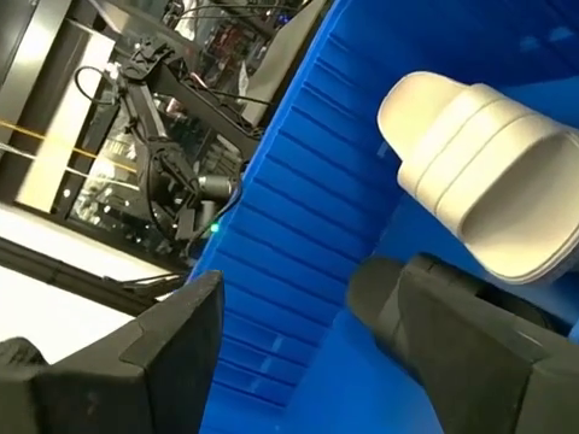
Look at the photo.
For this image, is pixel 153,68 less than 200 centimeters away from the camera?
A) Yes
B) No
A
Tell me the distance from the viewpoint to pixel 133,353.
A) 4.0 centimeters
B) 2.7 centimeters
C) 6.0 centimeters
C
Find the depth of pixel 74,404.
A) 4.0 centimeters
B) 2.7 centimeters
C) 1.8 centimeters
A
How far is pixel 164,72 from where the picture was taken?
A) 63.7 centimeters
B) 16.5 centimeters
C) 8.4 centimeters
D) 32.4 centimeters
A
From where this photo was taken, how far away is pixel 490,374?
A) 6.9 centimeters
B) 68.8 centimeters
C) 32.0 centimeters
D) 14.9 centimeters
A
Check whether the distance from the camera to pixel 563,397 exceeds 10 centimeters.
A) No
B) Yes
A
